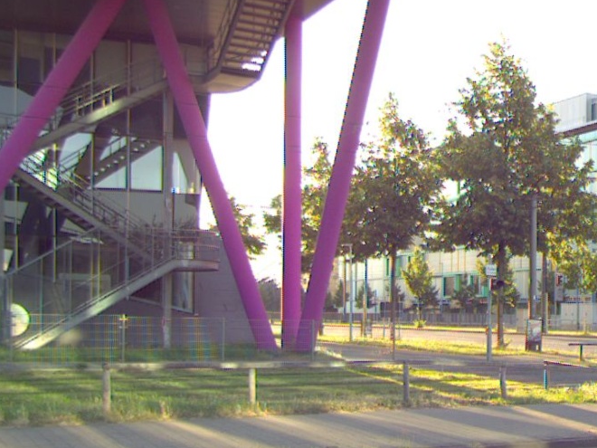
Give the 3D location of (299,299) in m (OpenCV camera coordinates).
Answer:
(0.12, 2.51, 31.39)

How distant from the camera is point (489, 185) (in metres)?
36.5

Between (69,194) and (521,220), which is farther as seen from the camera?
(521,220)

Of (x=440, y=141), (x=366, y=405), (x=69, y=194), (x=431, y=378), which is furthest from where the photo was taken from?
(x=440, y=141)

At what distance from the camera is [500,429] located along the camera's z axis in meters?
11.6

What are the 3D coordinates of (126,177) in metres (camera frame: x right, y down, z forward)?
(-6.58, -1.64, 37.12)

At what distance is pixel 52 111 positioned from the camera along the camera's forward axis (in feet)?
108

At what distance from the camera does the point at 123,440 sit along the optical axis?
34.3ft

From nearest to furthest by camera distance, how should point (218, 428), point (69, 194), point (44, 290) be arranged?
point (218, 428) < point (69, 194) < point (44, 290)

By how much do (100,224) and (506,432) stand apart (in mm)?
24324

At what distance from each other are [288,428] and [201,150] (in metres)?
22.0

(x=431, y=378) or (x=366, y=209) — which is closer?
(x=431, y=378)

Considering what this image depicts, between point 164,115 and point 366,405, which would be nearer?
point 366,405

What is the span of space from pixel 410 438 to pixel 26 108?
22829mm

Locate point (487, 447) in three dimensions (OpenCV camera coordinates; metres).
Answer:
(2.35, 2.66, 10.73)

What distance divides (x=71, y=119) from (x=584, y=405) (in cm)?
2232

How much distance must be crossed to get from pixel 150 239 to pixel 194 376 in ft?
42.0

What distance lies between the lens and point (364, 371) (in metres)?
21.6

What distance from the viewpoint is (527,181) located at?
39.9 m

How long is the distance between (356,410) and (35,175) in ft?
73.5

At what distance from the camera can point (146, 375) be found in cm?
2009

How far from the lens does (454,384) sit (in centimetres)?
1850

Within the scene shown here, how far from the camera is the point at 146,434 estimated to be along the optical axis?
11025 mm
